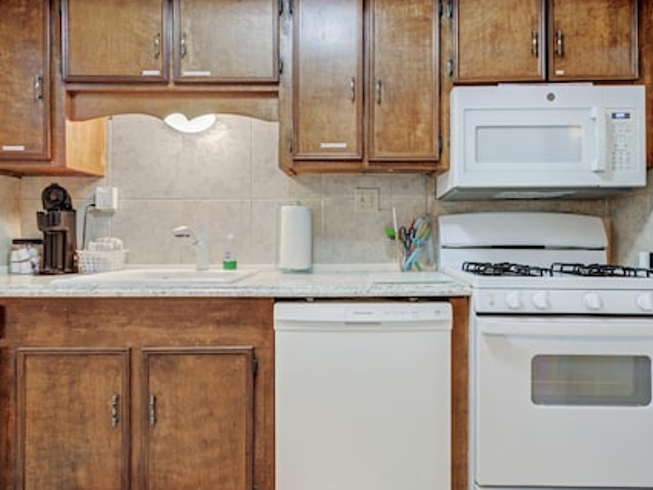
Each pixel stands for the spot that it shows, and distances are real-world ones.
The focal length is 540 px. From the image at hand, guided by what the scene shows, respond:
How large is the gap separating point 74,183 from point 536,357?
215cm

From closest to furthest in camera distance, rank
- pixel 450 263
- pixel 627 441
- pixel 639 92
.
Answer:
pixel 627 441 → pixel 639 92 → pixel 450 263

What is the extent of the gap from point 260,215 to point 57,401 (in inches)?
44.0

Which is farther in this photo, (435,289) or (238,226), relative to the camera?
(238,226)

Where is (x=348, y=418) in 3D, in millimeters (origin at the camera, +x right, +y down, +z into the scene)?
(75, 586, 1835)

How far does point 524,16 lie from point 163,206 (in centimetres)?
178

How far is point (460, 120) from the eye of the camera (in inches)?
82.4

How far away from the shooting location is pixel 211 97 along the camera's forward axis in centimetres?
228

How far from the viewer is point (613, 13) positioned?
2.11m

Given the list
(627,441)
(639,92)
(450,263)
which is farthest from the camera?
(450,263)

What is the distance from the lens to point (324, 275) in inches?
91.5

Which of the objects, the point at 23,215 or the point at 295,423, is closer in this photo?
the point at 295,423

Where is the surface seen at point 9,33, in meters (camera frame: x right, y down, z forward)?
(-1.28, -0.86, 2.21)

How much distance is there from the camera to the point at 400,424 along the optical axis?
183cm

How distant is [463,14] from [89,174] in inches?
69.9

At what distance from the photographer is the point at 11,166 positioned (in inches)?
89.8

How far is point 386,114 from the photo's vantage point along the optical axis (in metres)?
2.17

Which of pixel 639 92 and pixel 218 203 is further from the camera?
pixel 218 203

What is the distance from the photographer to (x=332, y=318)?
183cm

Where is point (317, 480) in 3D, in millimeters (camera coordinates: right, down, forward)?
(-29, 798, 1854)

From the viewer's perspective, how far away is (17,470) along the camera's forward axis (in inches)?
75.0

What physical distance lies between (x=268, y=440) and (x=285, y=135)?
1.16m

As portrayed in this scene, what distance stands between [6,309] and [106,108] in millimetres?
907
